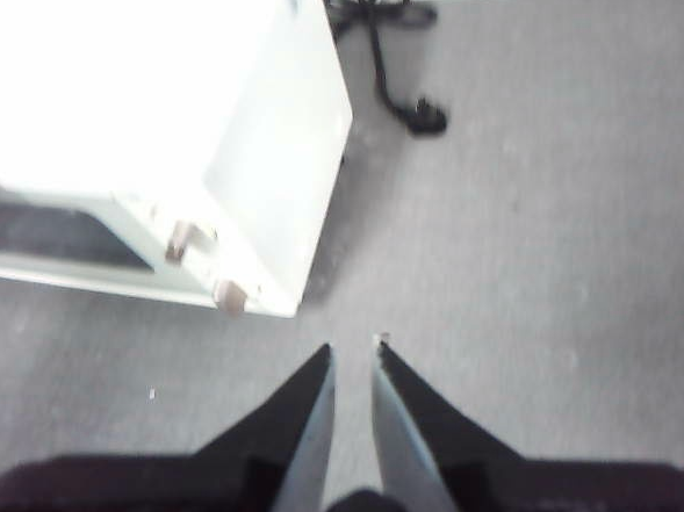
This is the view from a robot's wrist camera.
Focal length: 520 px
(1) Give me the range from the camera to the oven @ (x=152, y=128). [centimetres] Roughly is fine. Say it as you would aloud.
Solution: Twenty-eight centimetres.
(2) Is the point at (x=553, y=213) less than 30 centimetres from the camera? Yes or no?
Solution: No.
(3) How far is it from the oven @ (x=152, y=128) over to the point at (x=640, y=144), in centimetres? Roughly is fine. Say it as you would aloud.
Solution: Forty centimetres.
(4) How far away from the viewer does the point at (x=640, y=144) sit, in centimetres? Roughly is fine. Say it as you would aloud.
Solution: Forty-five centimetres.
(5) The point at (x=271, y=431) — depth, in centimetres? Roughly is fine. Say it as you would aloud.
Solution: Nine centimetres.
(6) Tell me the distance from the viewpoint to the point at (x=265, y=152). [centimetres] Roughly is fine. Say it as you would aloud.
Solution: Thirty-two centimetres.
